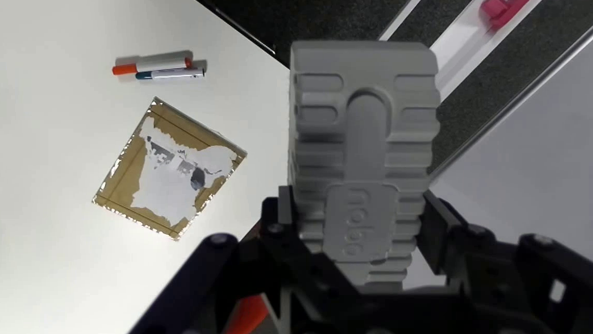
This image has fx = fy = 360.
The eraser at 367,145 and point 246,195 sit about 67 cm from each other.
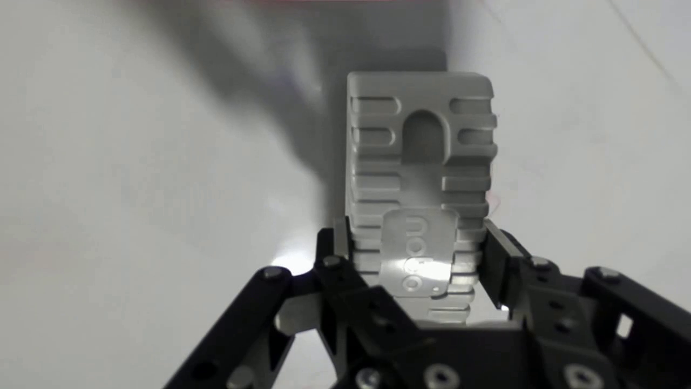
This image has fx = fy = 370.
The grey eraser at 421,183 and point 690,63 sit about 19 cm from each other.
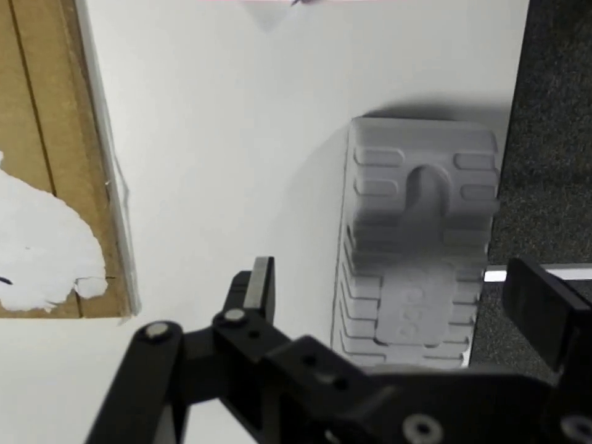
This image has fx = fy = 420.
The grey block at 420,246 and point 27,338 sit about 23 cm from each other.
